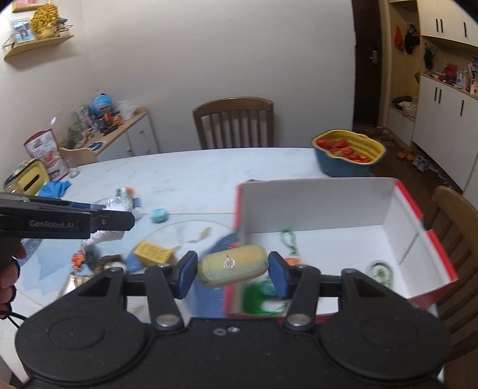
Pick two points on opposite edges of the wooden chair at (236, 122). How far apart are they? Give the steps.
Physical size ≈ 44.6 cm
Opposite edges: (194, 124), (274, 121)
Size in pixels = √((274 − 194)² + (124 − 121)²) = 80 px
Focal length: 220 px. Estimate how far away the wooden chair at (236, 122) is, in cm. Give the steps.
Depth = focal length × physical size / size in pixels = 220 × 44.6 / 80 = 122.7 cm
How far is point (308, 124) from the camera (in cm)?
124.8
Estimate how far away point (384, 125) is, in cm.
241.0
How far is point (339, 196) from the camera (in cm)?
34.1
